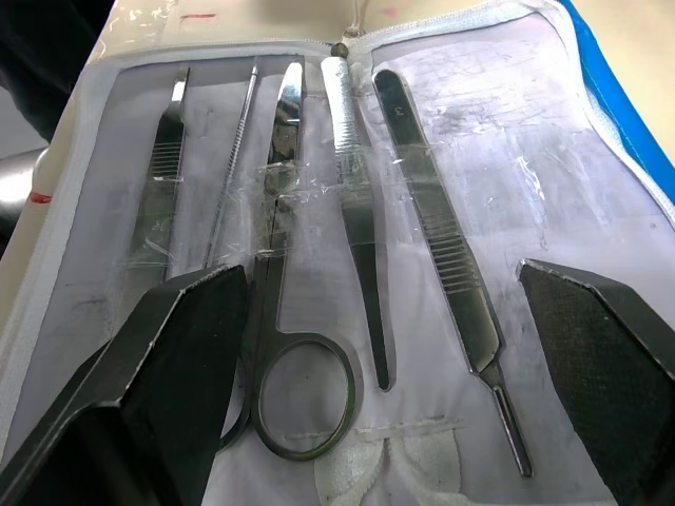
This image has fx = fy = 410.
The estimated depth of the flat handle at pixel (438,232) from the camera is 10.7 centimetres.
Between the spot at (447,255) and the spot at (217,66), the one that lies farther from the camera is the spot at (217,66).
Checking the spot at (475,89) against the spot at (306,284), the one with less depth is the spot at (306,284).
